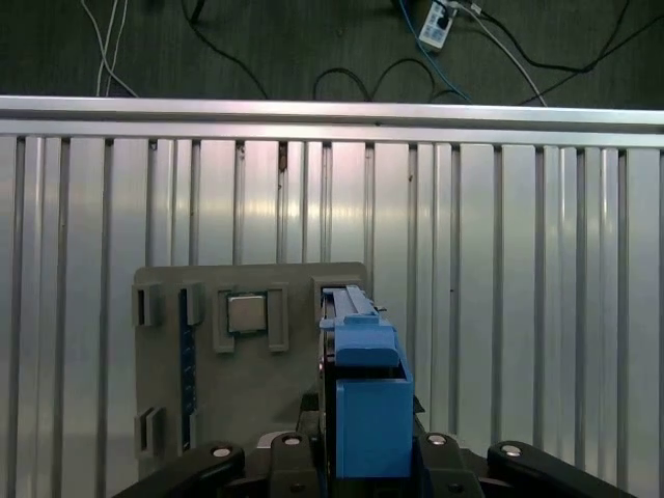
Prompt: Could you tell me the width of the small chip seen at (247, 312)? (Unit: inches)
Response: 1.3 in.

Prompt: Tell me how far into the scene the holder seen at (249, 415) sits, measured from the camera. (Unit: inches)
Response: 14.3 in.

